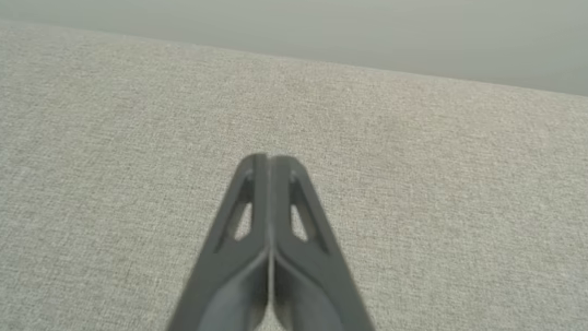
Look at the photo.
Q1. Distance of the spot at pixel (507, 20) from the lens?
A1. 632 mm.

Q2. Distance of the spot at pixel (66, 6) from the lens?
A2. 688 mm.

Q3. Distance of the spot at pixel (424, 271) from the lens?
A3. 285 mm.

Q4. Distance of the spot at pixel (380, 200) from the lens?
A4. 319 mm.

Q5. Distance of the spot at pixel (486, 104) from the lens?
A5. 427 mm.

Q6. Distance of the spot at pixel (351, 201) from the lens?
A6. 316 mm.

